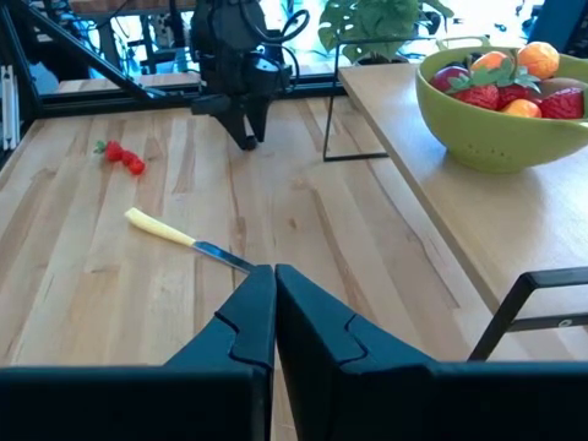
> If the knife at pixel <148, 224> and the orange fruit at pixel <537, 55> exchange spots in this image, where does the orange fruit at pixel <537, 55> sit relative to the knife at pixel <148, 224>, left or right?
left
> Reading this photo right to left, which comes first, the orange fruit at pixel <537, 55> or the knife at pixel <148, 224>?
the orange fruit
> Should a planner that only sees the right half of the picture be able to grasp the lime-green bowl at pixel <499, 142>?
yes
> Rotate this image 180 degrees: would the orange fruit at pixel <537, 55> then appear lower than the knife at pixel <148, 224>?
yes
> If you read the photo like a line of English text, does the lime-green bowl at pixel <499, 142> come after or before the middle?
after
